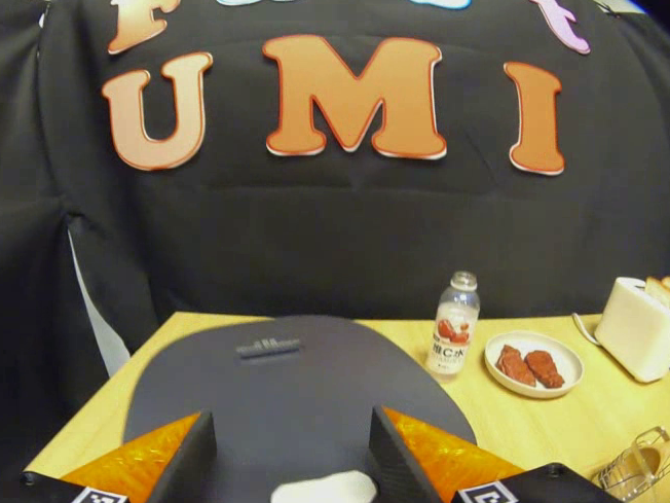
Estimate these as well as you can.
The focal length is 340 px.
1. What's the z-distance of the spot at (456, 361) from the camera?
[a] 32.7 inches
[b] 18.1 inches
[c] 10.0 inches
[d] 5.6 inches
[b] 18.1 inches
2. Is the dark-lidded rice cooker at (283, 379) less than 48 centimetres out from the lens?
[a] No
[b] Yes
[b] Yes
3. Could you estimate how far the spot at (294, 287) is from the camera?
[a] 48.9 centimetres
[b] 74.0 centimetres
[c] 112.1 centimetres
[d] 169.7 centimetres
[b] 74.0 centimetres
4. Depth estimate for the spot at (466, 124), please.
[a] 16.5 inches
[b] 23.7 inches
[b] 23.7 inches
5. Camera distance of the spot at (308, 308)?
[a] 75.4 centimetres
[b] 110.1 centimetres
[a] 75.4 centimetres
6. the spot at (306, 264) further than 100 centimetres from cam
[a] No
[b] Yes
[a] No
